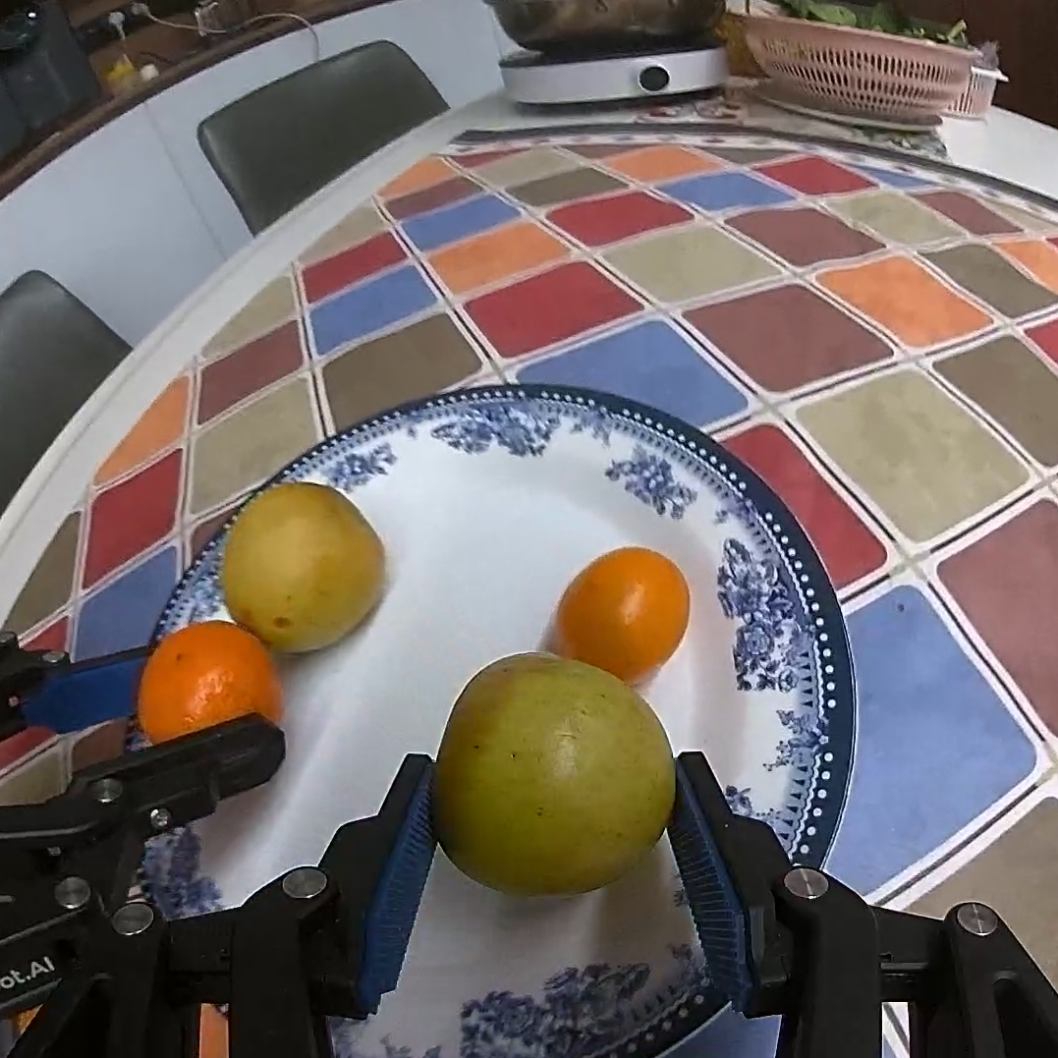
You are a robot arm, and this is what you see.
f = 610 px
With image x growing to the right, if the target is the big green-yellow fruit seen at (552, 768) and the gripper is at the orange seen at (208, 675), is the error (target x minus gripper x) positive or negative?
positive
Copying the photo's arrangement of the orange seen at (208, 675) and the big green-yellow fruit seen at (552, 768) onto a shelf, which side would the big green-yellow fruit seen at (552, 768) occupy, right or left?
right
